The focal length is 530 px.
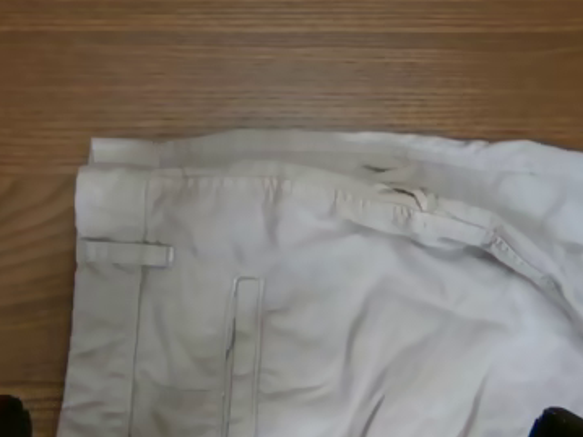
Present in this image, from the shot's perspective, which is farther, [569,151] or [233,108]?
[569,151]

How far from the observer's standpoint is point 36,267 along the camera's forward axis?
0.31 m

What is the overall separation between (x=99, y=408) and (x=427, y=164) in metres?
0.26

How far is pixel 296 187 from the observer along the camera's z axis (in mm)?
322

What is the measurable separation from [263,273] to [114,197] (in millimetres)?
103

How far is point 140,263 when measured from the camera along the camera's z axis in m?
0.32

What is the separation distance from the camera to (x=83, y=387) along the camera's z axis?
0.31 m

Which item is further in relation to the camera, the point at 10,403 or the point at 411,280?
the point at 411,280

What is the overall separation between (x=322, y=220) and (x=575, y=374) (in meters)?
0.21

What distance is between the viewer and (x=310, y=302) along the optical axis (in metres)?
0.33

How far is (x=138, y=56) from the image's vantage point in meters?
0.33

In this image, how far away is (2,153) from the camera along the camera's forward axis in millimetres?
313

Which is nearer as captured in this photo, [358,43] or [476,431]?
[476,431]

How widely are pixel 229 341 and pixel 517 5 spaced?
306 millimetres

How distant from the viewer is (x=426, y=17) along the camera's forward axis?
0.37 meters

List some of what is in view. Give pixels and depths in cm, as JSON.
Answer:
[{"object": "waistband", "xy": [233, 184], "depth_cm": 33.0}]

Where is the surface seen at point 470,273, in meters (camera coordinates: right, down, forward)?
(0.117, 0.036, 0.346)

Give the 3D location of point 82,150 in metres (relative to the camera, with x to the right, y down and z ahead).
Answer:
(-0.128, -0.041, 0.321)
